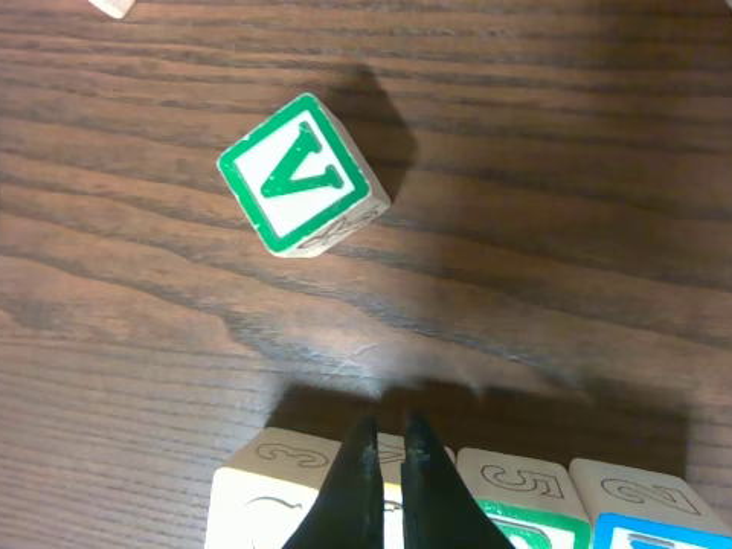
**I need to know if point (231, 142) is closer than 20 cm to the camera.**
yes

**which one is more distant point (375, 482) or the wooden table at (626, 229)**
the wooden table at (626, 229)

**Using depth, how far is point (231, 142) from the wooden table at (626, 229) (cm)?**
approximately 11.8 cm

